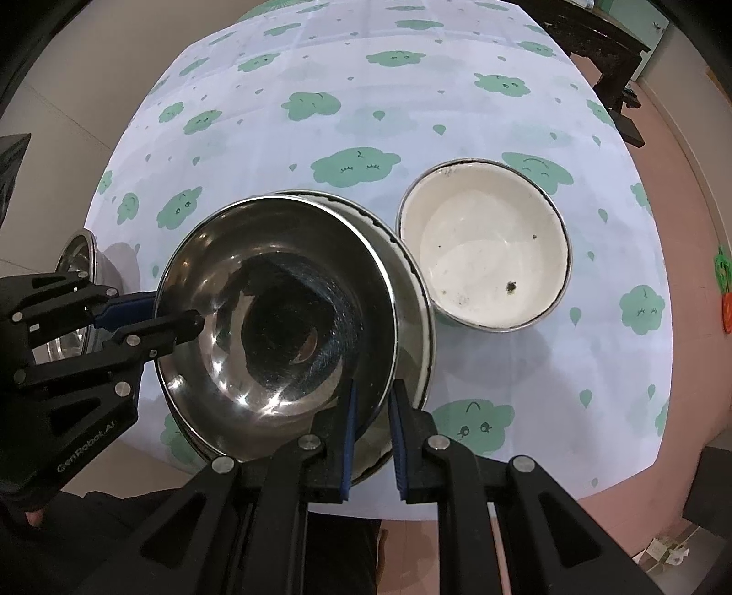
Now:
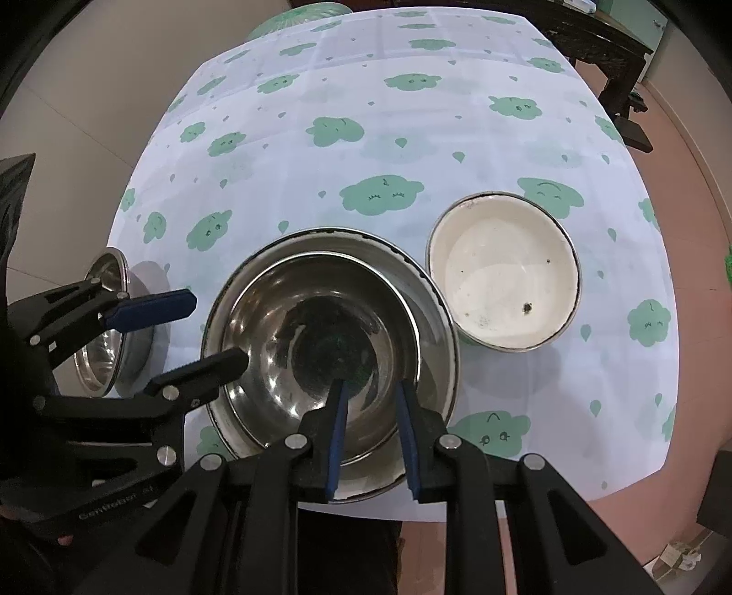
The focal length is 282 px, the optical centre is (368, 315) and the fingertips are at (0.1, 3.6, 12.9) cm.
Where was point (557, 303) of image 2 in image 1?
[544, 282]
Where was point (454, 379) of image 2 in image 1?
[429, 358]
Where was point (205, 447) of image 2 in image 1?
[170, 434]
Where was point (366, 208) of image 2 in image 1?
[337, 181]
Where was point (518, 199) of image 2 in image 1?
[502, 168]
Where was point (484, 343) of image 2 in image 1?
[462, 321]
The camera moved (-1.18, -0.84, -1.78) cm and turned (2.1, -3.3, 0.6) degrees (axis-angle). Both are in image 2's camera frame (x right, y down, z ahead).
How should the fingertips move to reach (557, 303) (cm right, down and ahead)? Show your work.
In image 1: (544, 282)
Lens distortion: too large to triangulate
Depth ≈ 17.0 cm
Right of the camera ≈ 13.6 cm
Down from the camera ≈ -0.8 cm
From the fingertips = (right, down, depth) − fingertips = (13.6, -0.8, 17.0) − (0.1, 3.6, 12.9) = (13.5, -4.4, 4.1) cm
Between the fingers? no
